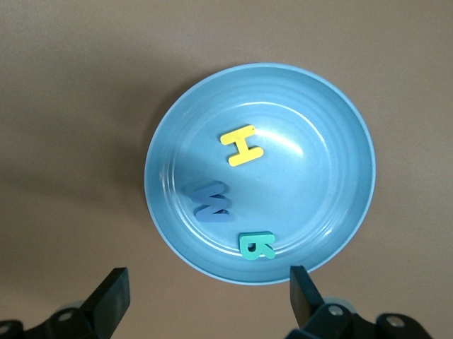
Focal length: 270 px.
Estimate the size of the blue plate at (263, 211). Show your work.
Actual size ≈ 19.4 cm
Opposite edges: (145, 174), (374, 174)
Size in pixels = 374 - 145 = 229 px
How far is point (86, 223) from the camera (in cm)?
25.9
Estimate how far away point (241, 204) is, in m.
0.257
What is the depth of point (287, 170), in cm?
25.1
